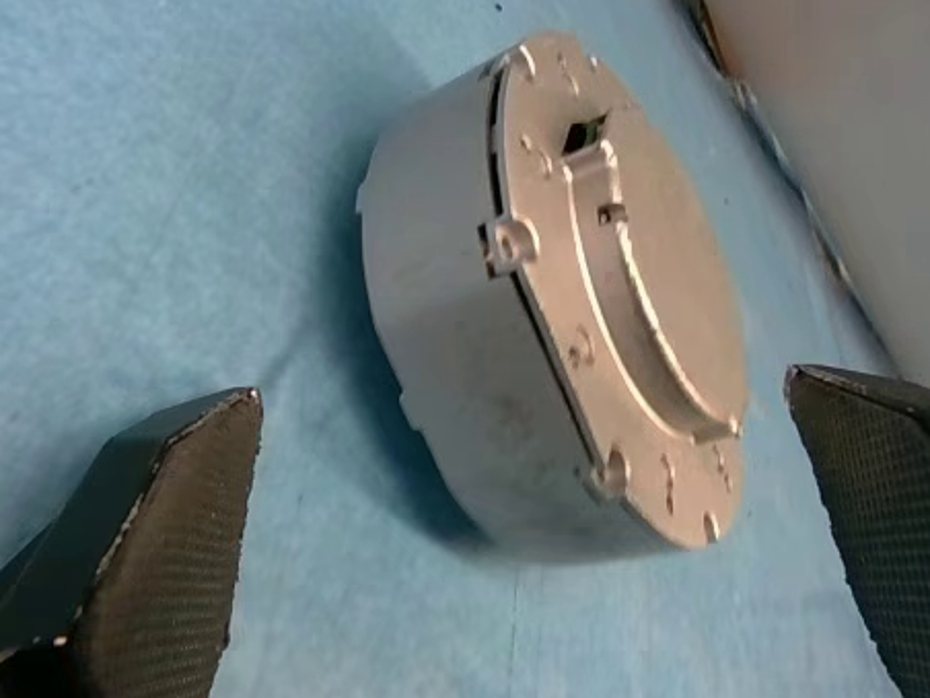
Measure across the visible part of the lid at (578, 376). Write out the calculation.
Real size ≈ 8.4 cm
Edges: (472, 70), (640, 552)
Size in pixels = √((640 − 472)² + (552 − 70)²) = 510 px
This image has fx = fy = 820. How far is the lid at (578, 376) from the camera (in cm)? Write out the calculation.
Distance = focal length × real size / size in pixels = 820 × 8.4 / 510 = 13.5 cm
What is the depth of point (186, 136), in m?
0.13
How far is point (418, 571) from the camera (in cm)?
13.7
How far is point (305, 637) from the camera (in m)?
0.11
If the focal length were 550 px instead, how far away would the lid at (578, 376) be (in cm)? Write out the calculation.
Distance = focal length × real size / size in pixels = 550 × 8.4 / 510 = 9.1 cm
